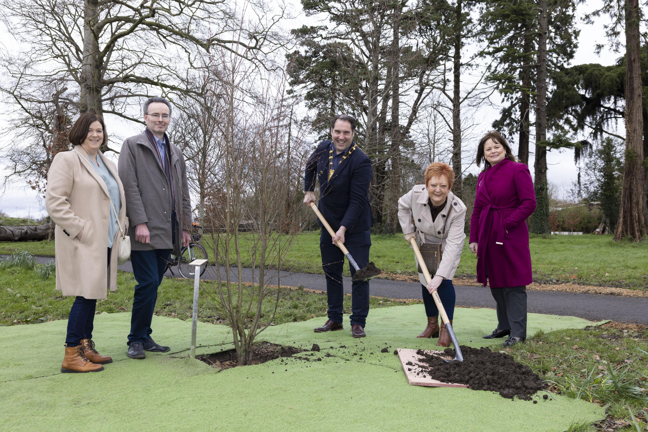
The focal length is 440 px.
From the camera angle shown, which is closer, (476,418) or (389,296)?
(476,418)

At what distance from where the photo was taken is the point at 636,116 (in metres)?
15.6

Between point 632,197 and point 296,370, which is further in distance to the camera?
point 632,197

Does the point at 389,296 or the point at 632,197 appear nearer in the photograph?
the point at 389,296

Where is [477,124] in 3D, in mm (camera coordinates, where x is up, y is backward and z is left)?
(3920, -18703, -6571)

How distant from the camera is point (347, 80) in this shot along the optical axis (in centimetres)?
1722

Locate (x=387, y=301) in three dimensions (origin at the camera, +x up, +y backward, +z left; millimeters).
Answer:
(-1343, -6824, -998)

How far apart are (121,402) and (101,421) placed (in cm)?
24

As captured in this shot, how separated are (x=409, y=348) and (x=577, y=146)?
20.6 m

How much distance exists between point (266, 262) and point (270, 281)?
0.22m

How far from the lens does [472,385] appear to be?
2.74 metres

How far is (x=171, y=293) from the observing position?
720 centimetres

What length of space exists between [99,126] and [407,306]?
459 cm

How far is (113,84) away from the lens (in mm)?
13695

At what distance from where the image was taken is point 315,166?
14.1 feet

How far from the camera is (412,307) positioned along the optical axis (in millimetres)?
6098

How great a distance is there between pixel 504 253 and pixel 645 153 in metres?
24.5

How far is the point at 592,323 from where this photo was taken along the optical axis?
16.5ft

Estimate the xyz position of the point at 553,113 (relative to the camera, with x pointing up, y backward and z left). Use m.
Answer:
(5.65, -23.97, -12.61)

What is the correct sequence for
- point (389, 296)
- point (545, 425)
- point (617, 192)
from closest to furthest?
point (545, 425), point (389, 296), point (617, 192)

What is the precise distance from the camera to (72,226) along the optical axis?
2.97 m

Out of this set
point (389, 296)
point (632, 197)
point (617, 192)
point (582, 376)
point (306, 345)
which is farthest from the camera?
point (617, 192)

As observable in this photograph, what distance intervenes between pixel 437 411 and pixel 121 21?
47.3ft
